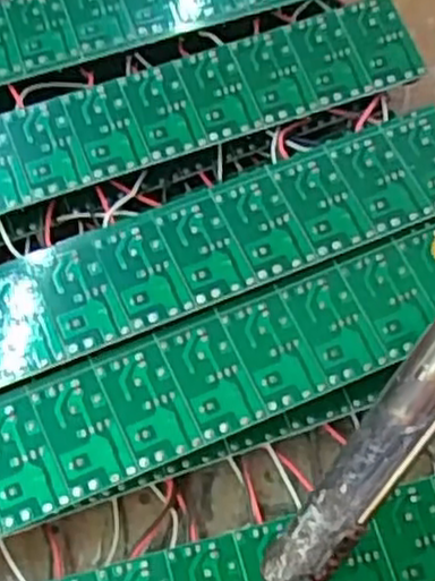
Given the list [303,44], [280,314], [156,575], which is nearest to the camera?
[156,575]

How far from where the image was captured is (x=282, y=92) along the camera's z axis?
11.39 inches

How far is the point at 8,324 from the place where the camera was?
24.0cm

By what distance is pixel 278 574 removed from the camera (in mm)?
190

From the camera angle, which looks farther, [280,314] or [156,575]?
[280,314]

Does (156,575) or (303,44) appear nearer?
(156,575)

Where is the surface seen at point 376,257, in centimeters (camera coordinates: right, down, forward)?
(5.0, -1.0, 25.7)

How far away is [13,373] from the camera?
0.23m

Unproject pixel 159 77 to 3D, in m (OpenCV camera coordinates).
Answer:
(-0.020, -0.072, 0.289)

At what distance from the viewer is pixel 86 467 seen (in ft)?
0.74

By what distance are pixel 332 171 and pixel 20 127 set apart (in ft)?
0.34

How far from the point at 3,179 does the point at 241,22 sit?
4.04 inches

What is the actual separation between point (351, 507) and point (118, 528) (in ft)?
0.28

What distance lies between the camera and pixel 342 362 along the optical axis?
0.24 metres

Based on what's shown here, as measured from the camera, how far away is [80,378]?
0.774ft

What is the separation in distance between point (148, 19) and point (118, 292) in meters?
0.11

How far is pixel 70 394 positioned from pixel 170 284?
45 millimetres

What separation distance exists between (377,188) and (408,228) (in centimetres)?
1.6

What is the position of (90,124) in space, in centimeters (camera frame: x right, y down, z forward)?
(-4.3, -5.5, 28.1)

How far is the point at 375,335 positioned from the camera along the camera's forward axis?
0.25 meters

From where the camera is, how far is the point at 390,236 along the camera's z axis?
258mm

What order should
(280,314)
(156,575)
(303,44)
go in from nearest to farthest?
(156,575), (280,314), (303,44)
